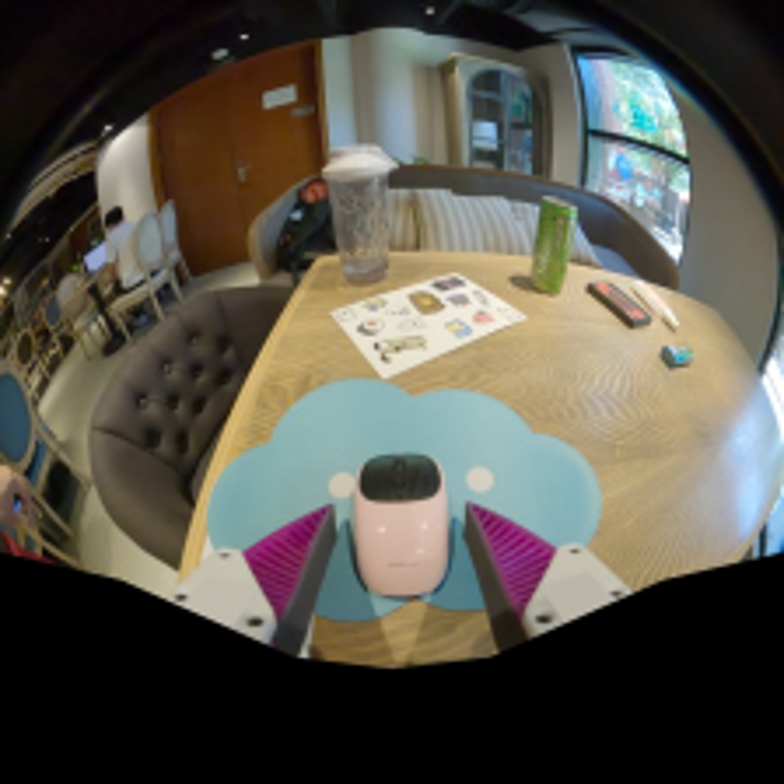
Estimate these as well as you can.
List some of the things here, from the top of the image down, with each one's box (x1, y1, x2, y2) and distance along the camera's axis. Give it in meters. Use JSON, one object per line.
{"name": "clear plastic pitcher", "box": [322, 144, 396, 284], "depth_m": 0.324}
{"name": "striped cushion", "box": [388, 189, 420, 252], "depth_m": 1.101}
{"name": "striped cushion", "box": [413, 189, 525, 256], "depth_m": 1.036}
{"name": "green can", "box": [532, 196, 578, 294], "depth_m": 0.330}
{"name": "white chair", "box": [158, 200, 192, 284], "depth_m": 1.961}
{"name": "striped cushion", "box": [511, 203, 602, 270], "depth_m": 1.096}
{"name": "white sticker sheet", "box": [332, 273, 525, 378], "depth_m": 0.359}
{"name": "brown tufted armchair", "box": [91, 287, 290, 567], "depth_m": 0.459}
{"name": "blue cloud-shaped placemat", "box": [206, 378, 602, 620], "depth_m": 0.234}

